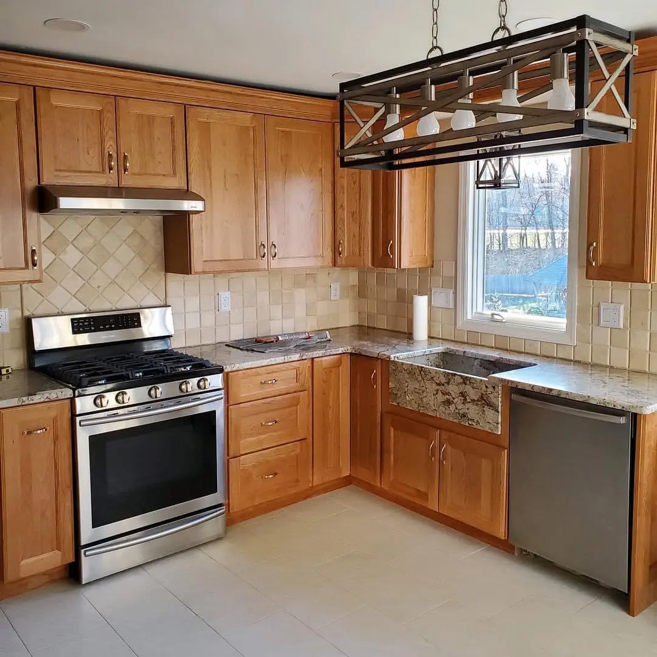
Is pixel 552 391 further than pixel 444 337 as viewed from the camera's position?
No

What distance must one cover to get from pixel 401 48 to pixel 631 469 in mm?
2036

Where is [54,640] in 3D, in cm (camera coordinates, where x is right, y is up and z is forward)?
(-105, -120, 258)

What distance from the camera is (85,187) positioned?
10.4ft

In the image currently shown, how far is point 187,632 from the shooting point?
2631mm

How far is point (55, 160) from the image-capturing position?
3086 millimetres

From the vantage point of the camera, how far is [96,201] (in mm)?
3080

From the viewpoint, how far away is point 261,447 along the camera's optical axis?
11.9ft

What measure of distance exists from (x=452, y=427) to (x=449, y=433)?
0.13 ft

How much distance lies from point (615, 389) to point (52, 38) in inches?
110

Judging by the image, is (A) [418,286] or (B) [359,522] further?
(A) [418,286]

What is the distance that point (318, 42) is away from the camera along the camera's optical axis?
9.50ft

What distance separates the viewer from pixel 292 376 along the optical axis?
3717mm

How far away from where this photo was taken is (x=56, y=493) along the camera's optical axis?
9.55 ft

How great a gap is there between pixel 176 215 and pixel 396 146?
2000mm

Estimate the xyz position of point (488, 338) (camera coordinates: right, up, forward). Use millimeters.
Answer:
(930, -58, 3898)

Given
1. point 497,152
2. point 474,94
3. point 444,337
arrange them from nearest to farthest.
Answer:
point 497,152
point 474,94
point 444,337

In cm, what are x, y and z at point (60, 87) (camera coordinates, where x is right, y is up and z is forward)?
(-122, 110, 306)

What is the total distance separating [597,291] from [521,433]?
2.80 feet

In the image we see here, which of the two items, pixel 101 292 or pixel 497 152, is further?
pixel 101 292

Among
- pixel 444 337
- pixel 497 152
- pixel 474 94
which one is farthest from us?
pixel 444 337

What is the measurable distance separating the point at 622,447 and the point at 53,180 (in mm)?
2730

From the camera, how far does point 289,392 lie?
372cm
